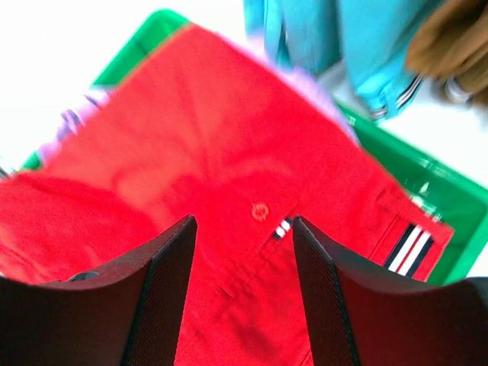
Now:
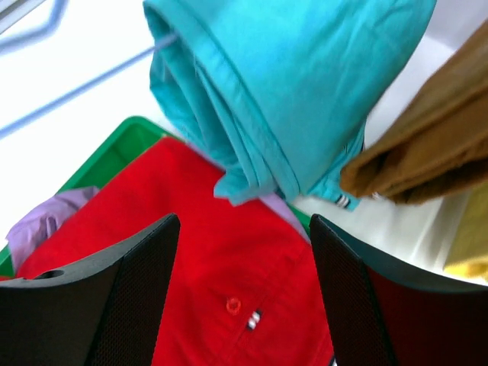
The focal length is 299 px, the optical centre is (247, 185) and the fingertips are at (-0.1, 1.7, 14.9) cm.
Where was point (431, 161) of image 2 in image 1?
out of view
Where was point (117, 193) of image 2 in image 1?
[137, 89]
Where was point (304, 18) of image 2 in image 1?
out of view
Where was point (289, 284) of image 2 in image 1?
[328, 190]
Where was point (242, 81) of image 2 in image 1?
out of view
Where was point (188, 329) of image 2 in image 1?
[210, 233]
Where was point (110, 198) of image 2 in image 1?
[131, 95]
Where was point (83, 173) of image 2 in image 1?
[111, 70]
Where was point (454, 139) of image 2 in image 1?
out of view
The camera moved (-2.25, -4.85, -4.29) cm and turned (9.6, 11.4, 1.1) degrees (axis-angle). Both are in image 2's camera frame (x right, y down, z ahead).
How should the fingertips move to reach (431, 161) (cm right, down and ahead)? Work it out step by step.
Match in image 1: out of view, so can't triangulate
Estimated depth ≈ 19.0 cm
Right of the camera = (x − centre x) × depth / focal length = (431 − 247) × 19.0 / 299 = 11.7 cm
Down from the camera = (y − centre y) × depth / focal length = (161 − 185) × 19.0 / 299 = -1.5 cm
Offset = (right, down, depth) − fingertips = (11.7, -1.5, 19.0) − (-0.1, 1.7, 14.9) = (11.8, -3.2, 4.1) cm
Is that point where the fingertips would close? no
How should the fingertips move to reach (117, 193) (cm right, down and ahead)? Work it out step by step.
Match in image 1: (137, 89)
Lens distortion: small
Corrected for the turn = (137, 89) rotated by (-9.6, -11.4, -1.1) degrees = (68, 138)
Parallax in y = 138 − 193 = -55 px
Pixels from centre = 138 − 185 = -47 px
Depth = (focal length × move down − pixels from centre × move ahead) / parallax = (299 × (-4.85) − (-47) × (-4.29)) / (-55) = (-1450.15 − 201.63) / (-55) = -1651.78 / (-55) = 30.0 cm
Right of the camera ≈ -13.2 cm
Down from the camera ≈ 0.8 cm
Offset = (right, down, depth) − fingertips = (-13.2, 0.8, 30.0) − (-0.1, 1.7, 14.9) = (-13.1, -0.9, 15.1) cm
Is that point where the fingertips would close? no
